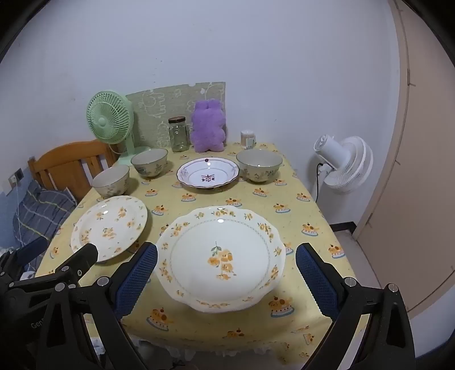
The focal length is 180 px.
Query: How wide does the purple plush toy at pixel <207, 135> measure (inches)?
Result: 4.8 inches
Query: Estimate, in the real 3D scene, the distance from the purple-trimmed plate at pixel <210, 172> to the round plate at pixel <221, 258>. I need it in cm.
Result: 30.4 centimeters
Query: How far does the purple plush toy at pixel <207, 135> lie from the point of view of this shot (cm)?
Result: 64.1 centimeters
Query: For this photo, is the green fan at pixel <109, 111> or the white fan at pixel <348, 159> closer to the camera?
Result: the green fan
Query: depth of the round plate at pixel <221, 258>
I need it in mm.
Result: 288 millimeters
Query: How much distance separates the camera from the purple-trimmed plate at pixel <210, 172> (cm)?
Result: 53.2 centimeters
